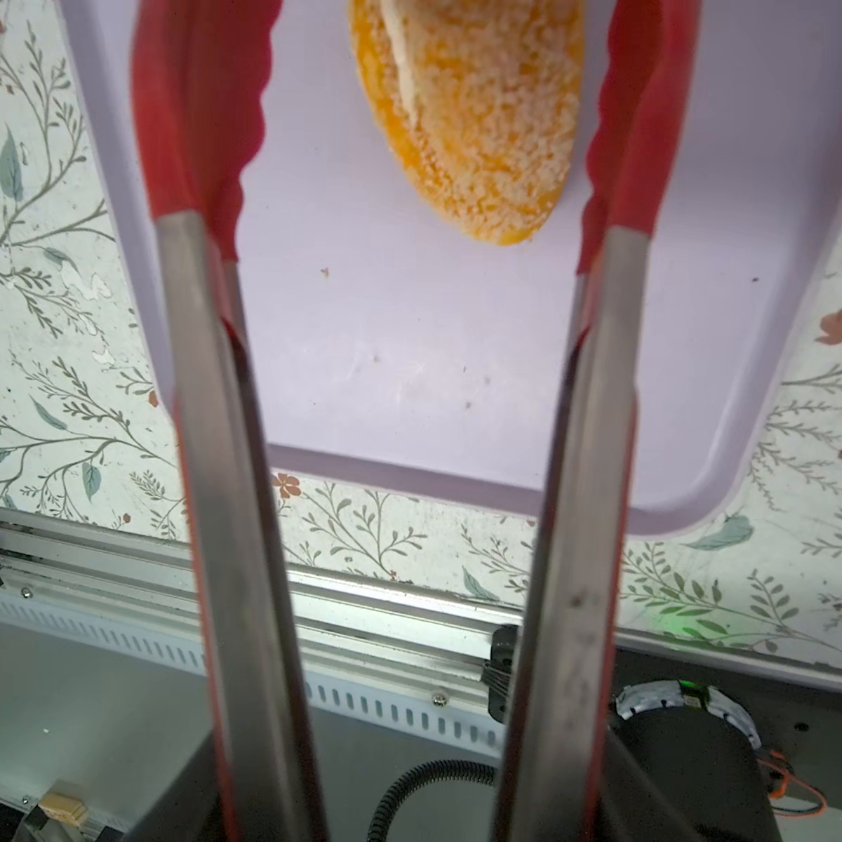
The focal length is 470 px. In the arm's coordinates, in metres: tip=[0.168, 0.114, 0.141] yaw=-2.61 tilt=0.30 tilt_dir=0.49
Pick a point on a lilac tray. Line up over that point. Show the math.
Lilac tray: pixel (398, 351)
Going straight down, the gripper lands at: (493, 399)
Error right in the image ≈ -0.042 m
Error up in the image ≈ 0.017 m
Image right, in the arm's axes = (cos(yaw), sin(yaw)) = (cos(-2.61), sin(-2.61)) = (-0.862, -0.507)
Image up, in the arm's axes = (-sin(yaw), cos(yaw)) = (0.507, -0.862)
Move = error right × image right + error up × image up = -0.042 × (-0.862, -0.507) + 0.017 × (0.507, -0.862) = (0.045, 0.007) m
New position = tip + move = (0.168, 0.114) + (0.045, 0.007) = (0.213, 0.121) m
Distance to move = √(0.045² + 0.007²) = 0.046 m
Lined up already (within 0.02 m)? 0.046 ≥ 0.02, so no
